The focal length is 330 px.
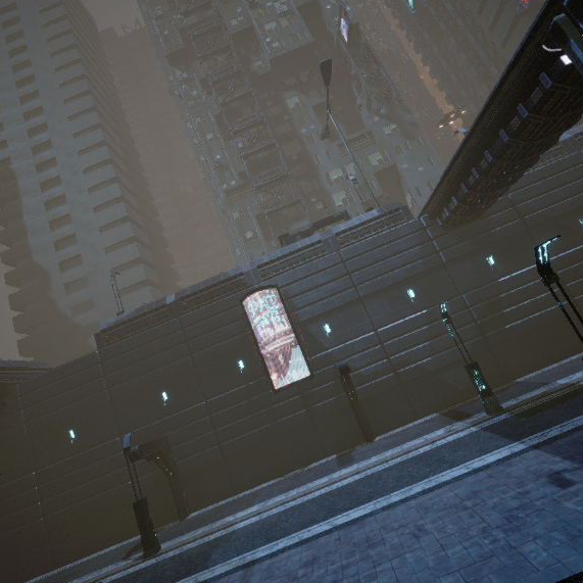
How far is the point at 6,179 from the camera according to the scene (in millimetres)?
44871

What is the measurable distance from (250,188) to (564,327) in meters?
34.4

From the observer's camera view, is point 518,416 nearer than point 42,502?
Yes

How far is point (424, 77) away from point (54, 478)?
291 feet

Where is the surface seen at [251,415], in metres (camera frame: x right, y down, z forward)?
(-2.54, 7.90, 20.56)

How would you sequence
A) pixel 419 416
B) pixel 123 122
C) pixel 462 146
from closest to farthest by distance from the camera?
pixel 462 146, pixel 419 416, pixel 123 122

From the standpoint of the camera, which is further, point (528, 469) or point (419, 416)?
point (419, 416)

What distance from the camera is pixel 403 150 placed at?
4005 centimetres

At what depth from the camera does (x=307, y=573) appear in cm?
859

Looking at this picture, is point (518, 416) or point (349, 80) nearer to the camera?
point (518, 416)

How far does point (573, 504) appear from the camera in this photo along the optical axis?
23.3 ft

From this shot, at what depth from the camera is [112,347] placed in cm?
2246

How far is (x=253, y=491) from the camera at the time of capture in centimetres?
1874

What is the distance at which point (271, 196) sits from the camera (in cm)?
3848

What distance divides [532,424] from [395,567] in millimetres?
8423

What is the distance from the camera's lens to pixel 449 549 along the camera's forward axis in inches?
287

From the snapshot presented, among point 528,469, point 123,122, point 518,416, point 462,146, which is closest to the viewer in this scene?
point 528,469

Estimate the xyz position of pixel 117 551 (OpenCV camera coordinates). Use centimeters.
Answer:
(-972, 1459, 1783)

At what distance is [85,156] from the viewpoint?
1736 inches

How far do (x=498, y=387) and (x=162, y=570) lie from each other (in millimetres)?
19684

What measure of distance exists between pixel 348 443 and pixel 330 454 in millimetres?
1357

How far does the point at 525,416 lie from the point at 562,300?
11.2 m

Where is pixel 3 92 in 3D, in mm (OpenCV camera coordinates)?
(-41433, -28540, 48193)
